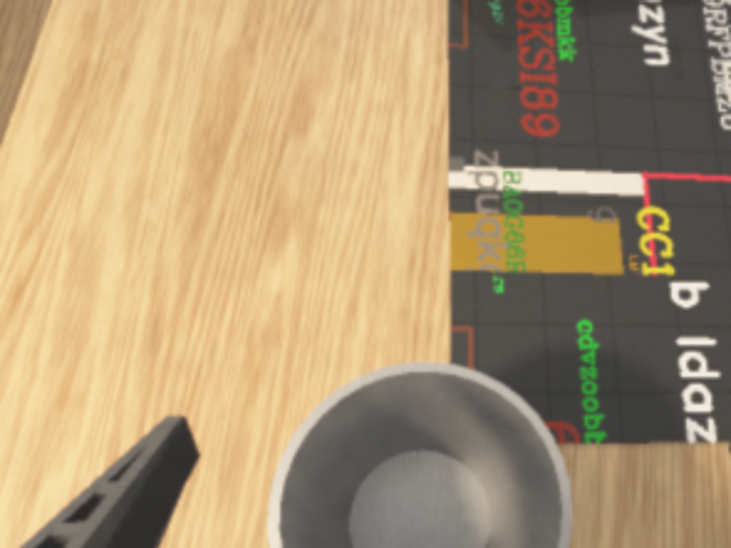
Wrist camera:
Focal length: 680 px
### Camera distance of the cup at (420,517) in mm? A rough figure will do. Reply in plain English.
Roughly 257mm from the viewpoint.

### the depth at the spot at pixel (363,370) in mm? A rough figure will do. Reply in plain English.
Looks like 287mm.

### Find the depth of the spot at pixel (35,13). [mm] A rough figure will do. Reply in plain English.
I'd say 1572mm.

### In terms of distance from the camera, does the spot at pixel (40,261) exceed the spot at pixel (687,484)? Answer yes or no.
Yes.

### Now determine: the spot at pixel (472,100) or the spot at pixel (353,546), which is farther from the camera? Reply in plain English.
The spot at pixel (472,100) sits farther back.

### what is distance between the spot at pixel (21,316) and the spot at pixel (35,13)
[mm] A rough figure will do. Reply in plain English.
~1457mm

